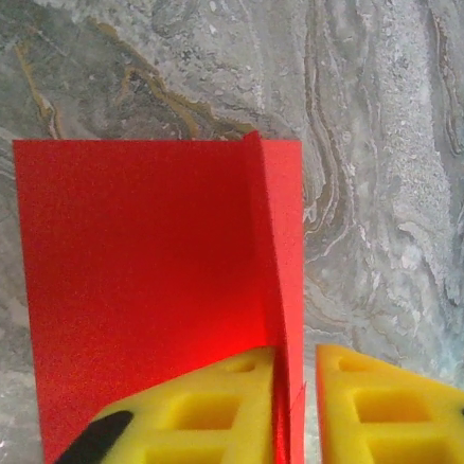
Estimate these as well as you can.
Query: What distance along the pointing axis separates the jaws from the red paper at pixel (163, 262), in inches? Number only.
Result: 1.1
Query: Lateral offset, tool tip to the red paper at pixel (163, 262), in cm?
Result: left 3.6
